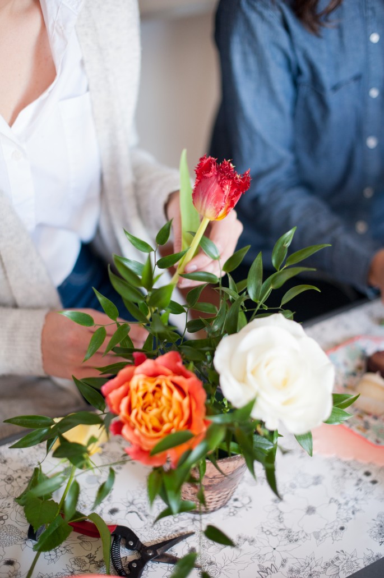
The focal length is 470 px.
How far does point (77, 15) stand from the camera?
60 centimetres

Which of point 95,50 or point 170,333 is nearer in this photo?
point 170,333

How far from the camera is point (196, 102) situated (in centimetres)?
137

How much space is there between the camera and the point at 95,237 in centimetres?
85

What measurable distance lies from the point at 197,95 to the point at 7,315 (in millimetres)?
971

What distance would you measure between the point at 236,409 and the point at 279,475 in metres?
0.23

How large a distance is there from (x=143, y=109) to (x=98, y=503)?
119 centimetres

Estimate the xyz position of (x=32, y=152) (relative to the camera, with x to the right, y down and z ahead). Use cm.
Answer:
(-21, -18, 63)

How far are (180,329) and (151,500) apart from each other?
20.3 inches

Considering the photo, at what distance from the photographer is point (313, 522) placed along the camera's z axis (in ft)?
1.62

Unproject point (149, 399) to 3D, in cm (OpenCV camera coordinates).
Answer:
(-3, 7, 31)

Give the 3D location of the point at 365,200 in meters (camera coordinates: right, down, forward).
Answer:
(0.37, -0.19, 1.00)

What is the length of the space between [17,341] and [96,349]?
0.27 m

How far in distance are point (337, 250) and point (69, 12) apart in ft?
1.94

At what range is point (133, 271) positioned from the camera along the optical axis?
383 mm

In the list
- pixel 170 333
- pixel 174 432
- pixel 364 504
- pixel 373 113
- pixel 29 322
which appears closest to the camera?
pixel 174 432

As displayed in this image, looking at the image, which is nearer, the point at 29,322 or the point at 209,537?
the point at 209,537

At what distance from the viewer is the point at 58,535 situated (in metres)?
0.39

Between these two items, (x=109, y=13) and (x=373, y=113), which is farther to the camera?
(x=373, y=113)

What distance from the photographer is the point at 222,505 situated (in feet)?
1.64

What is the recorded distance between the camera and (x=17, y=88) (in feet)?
1.99

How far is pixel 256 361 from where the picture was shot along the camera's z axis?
304mm

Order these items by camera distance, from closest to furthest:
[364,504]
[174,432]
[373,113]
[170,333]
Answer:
[174,432]
[170,333]
[364,504]
[373,113]
